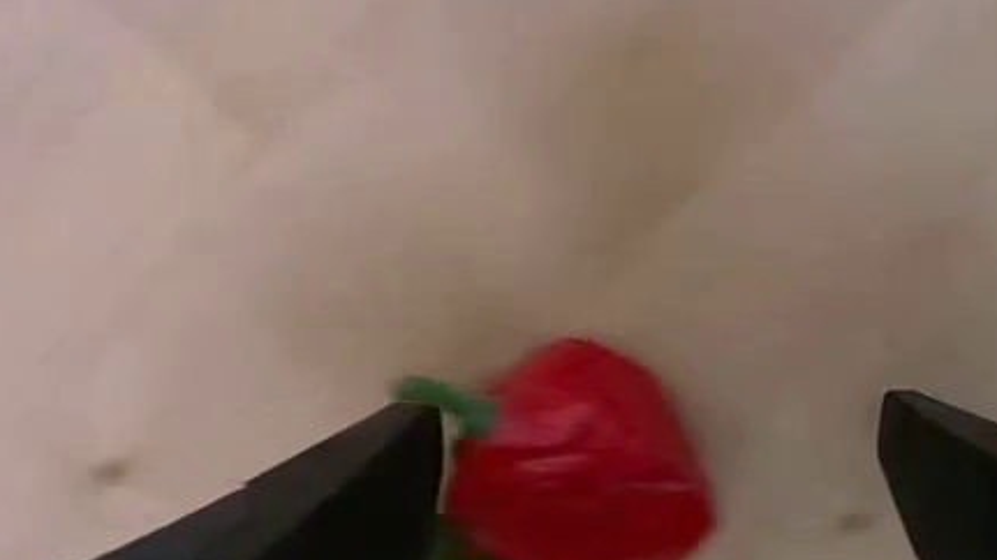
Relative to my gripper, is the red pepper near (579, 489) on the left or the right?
left
